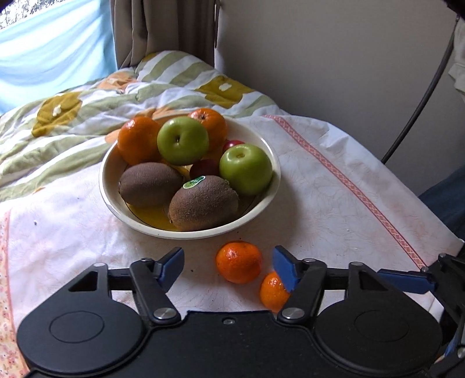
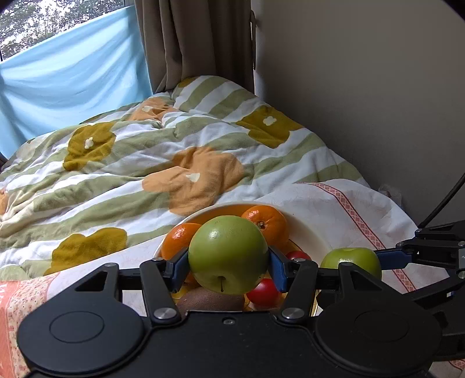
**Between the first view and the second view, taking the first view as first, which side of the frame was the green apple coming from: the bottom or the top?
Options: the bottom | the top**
the top

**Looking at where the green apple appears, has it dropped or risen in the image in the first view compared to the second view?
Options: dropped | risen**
risen

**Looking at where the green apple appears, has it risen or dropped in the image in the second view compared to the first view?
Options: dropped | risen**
dropped

